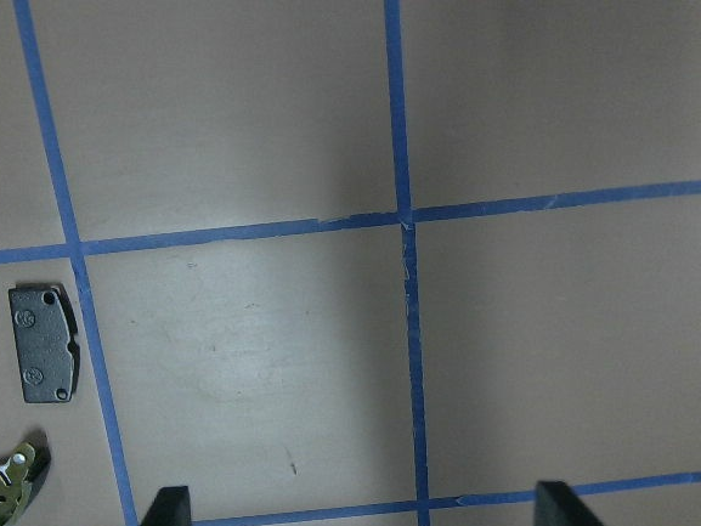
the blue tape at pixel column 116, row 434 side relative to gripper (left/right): left
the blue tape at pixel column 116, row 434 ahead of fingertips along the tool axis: 276 millimetres
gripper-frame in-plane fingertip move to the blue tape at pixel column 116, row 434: left: 172 millimetres, down: 86 millimetres
